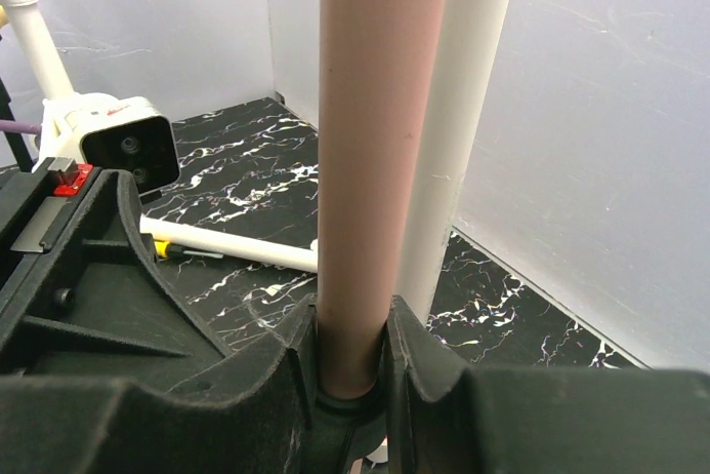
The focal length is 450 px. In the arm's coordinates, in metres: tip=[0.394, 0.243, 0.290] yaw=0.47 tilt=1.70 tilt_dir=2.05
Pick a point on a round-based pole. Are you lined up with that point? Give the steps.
Round-based pole: at (378, 35)
Spot straight below the gripper: below the picture
Gap right in the picture ≈ -0.001 m
Gap up in the picture ≈ -0.025 m (measured parallel to the ground, though from here the point appears above the landing spot)
Picture right, in the arm's axes = (cos(yaw), sin(yaw)) = (cos(0.47), sin(0.47)) = (0.892, 0.453)
Picture up, in the arm's axes = (-sin(yaw), cos(yaw)) = (-0.453, 0.892)
Move = gap right × picture right + gap up × picture up = -0.001 × (0.892, 0.453) + (-0.025) × (-0.453, 0.892) = (0.010, -0.023) m
New position = tip + move = (0.394, 0.243) + (0.010, -0.023) = (0.404, 0.220) m
Length of the move = √(0.010² + (-0.023)²) = 0.025 m
Lined up (within 0.02 m)? 0.025 ≥ 0.02, so no
